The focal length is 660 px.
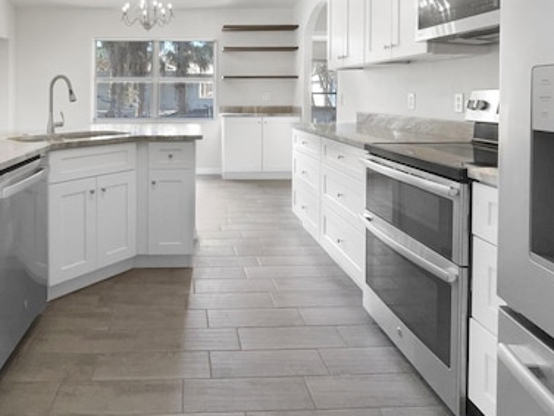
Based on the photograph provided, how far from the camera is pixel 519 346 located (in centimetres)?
118

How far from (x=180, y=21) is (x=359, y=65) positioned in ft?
17.5

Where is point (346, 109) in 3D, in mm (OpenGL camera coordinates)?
(655, 935, -6191)

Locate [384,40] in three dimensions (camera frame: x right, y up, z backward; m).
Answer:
(0.68, 1.07, -4.13)

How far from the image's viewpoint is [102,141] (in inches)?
147

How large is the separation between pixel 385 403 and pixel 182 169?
7.47 ft

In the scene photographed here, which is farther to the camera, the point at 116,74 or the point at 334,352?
the point at 116,74

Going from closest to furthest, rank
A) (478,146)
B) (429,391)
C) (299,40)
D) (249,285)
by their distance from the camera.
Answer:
(429,391) < (478,146) < (249,285) < (299,40)

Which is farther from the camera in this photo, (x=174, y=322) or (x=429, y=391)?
(x=174, y=322)

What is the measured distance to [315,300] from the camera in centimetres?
359

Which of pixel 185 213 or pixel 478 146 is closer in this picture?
pixel 478 146

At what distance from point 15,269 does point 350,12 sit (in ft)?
11.2

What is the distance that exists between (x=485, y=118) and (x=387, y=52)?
4.06ft

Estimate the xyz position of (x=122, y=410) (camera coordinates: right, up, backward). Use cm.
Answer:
(-52, -68, -227)

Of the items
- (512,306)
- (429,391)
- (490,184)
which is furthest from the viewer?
(429,391)

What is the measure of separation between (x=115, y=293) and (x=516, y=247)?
2.87m

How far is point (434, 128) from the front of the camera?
3989mm

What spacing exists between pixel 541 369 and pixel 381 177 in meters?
1.84

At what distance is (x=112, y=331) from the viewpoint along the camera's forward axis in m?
3.08

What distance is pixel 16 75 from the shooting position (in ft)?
30.5

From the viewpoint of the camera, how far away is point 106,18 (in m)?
9.43

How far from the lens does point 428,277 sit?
93.2 inches

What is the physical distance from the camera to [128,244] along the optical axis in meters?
4.09
